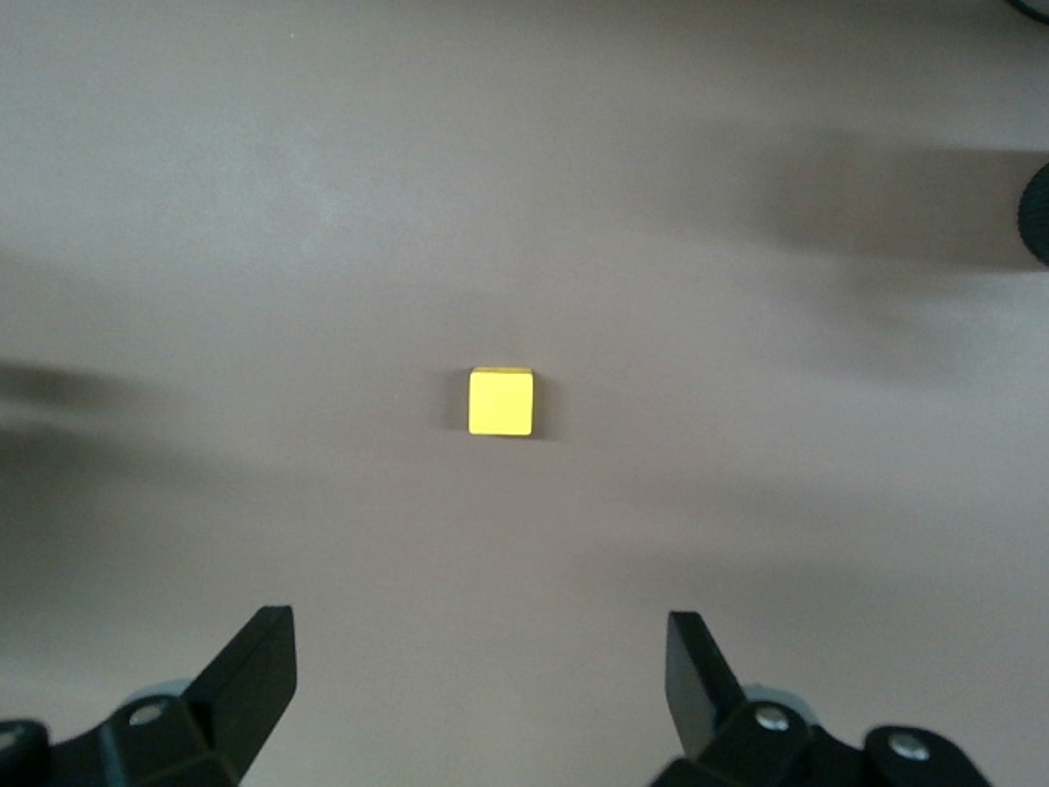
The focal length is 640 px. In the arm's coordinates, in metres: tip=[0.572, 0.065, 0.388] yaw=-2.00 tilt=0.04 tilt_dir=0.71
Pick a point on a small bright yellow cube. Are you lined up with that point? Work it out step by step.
Small bright yellow cube: pixel (502, 404)
Where the gripper would land: (527, 429)
Error right in the picture ≈ -0.018 m
Error up in the picture ≈ 0.020 m
Picture right, in the arm's axes = (cos(yaw), sin(yaw)) = (cos(-2.00), sin(-2.00)) = (-0.416, -0.909)
Picture up, in the arm's axes = (-sin(yaw), cos(yaw)) = (0.909, -0.416)
Move = error right · picture right + error up · picture up = -0.018 · (-0.416, -0.909) + 0.020 · (0.909, -0.416) = (0.026, 0.008) m
Goal = tip + move = (0.572, 0.065) + (0.026, 0.008) = (0.598, 0.073) m
Distance to move = √(0.026² + 0.008²) = 0.027 m
Lined up (within 0.02 m)? 0.027 ≥ 0.02, so no
